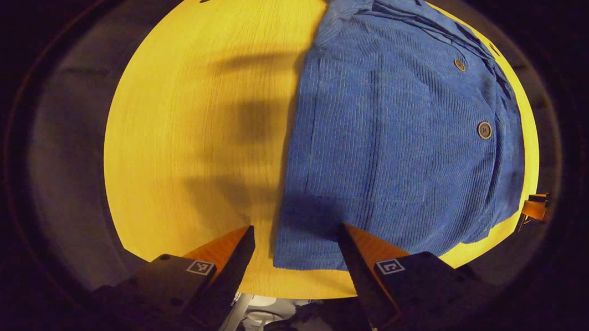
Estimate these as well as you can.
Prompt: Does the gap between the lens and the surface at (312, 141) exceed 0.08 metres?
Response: yes

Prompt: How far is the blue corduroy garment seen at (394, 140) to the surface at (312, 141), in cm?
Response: 7.6

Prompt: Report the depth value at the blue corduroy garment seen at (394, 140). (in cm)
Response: 14.1

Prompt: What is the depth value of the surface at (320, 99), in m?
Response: 0.145

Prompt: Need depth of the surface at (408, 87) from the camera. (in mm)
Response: 133

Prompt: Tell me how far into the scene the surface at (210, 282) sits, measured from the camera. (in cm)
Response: 6.1

